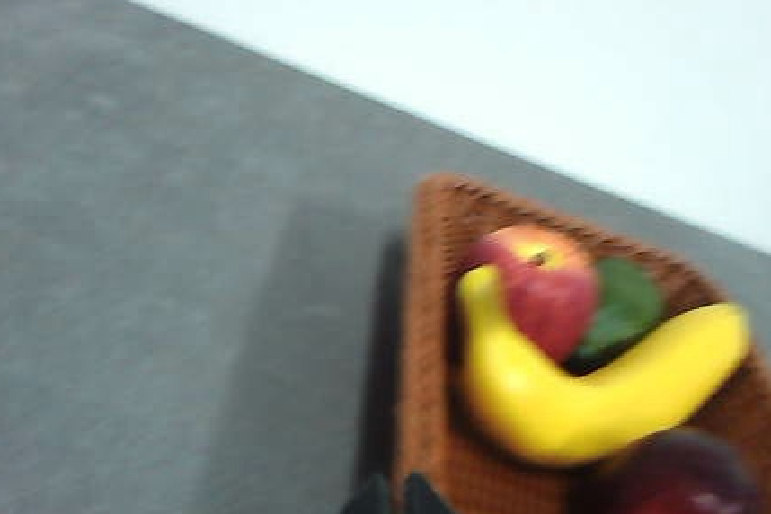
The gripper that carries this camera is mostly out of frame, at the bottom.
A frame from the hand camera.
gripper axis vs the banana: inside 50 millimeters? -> nope
